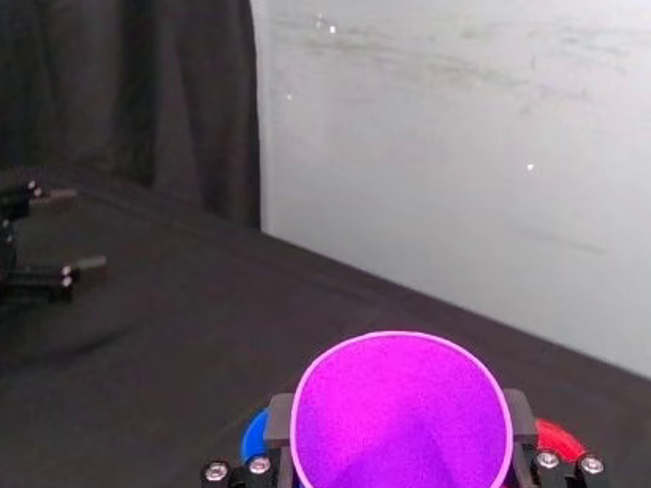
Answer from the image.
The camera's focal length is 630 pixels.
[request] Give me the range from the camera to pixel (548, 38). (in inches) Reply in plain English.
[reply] About 27.8 in.
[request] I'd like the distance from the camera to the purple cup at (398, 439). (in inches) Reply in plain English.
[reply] Its depth is about 7.6 in.
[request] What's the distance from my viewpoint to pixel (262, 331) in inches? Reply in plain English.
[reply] 20.5 in, roughly.
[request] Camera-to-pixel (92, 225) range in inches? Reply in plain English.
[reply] 27.6 in, roughly.
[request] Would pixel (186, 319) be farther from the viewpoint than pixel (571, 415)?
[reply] yep
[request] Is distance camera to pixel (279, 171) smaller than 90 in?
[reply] yep
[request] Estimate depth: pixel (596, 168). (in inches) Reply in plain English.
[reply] Close to 28.4 in.
